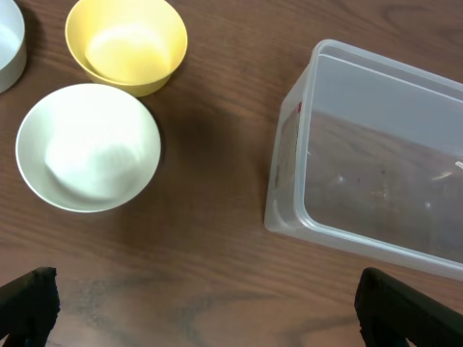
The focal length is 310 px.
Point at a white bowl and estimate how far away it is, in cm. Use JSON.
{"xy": [88, 138], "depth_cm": 31.3}
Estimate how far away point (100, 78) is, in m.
0.30
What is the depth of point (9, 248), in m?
0.28
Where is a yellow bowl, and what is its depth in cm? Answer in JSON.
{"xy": [126, 35], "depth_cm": 36.0}
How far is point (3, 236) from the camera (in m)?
0.28
